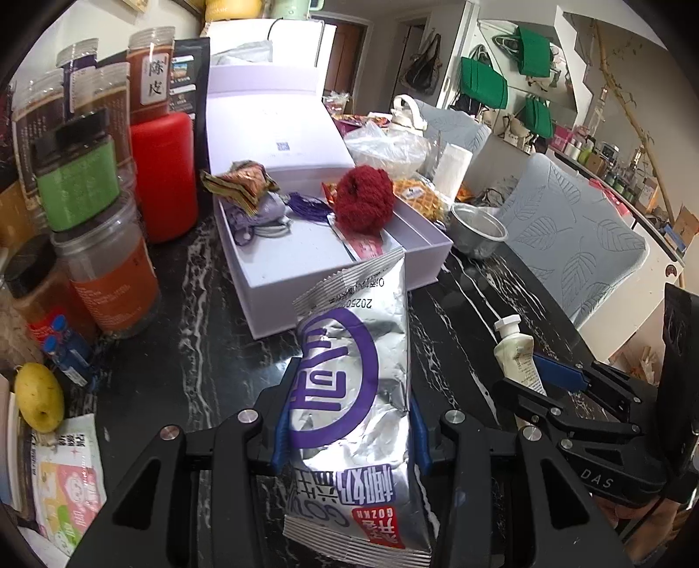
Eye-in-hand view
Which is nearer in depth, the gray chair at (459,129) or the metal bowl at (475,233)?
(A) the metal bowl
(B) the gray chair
A
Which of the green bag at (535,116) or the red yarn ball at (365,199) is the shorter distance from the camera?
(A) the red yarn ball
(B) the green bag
A
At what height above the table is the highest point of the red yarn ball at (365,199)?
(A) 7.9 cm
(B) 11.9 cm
A
